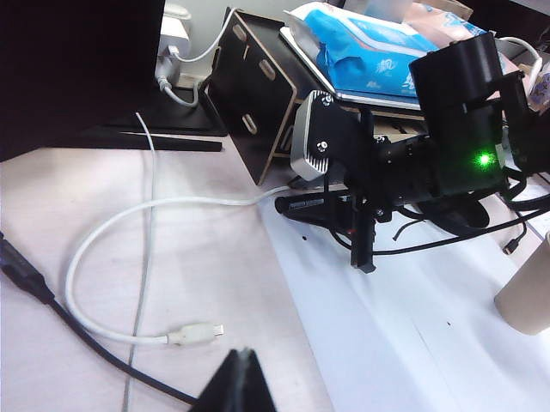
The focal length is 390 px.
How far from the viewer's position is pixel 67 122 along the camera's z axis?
1.018ft

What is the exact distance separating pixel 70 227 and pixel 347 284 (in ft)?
0.80

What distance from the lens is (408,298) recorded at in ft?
1.27

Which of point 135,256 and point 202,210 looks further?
point 202,210

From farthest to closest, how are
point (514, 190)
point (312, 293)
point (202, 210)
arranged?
point (202, 210) → point (312, 293) → point (514, 190)

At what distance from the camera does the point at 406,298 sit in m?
0.38

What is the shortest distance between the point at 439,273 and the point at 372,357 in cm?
15.9

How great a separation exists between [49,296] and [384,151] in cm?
26.7

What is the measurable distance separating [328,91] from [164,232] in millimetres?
216

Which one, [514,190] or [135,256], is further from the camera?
[135,256]

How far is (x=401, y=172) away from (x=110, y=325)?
0.24 metres

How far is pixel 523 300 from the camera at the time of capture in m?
0.40

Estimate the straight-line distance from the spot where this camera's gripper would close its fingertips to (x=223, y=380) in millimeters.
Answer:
11

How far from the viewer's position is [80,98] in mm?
305

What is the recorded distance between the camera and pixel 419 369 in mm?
327

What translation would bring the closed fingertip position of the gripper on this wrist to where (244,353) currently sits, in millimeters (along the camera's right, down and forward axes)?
(-18, 68, 189)

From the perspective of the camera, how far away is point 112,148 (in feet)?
1.30

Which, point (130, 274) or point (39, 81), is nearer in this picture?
point (39, 81)

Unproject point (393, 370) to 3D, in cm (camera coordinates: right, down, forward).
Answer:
(8.9, 13.2, 31.7)

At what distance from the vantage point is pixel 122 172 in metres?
0.38

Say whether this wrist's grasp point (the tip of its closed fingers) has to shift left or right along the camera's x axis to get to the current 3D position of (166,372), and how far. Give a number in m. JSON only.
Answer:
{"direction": "left", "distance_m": 0.066}

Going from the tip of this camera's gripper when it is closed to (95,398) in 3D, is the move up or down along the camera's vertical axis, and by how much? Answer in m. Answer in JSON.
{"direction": "down", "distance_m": 0.075}

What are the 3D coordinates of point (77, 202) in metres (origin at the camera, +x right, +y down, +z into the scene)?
(-0.173, -0.004, 0.332)

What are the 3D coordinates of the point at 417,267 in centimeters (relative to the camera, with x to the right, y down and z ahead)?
(14.7, 6.6, 42.6)

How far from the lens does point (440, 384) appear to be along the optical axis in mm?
322

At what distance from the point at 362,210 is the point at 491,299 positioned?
208mm

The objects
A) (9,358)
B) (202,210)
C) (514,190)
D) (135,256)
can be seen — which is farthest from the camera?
(202,210)
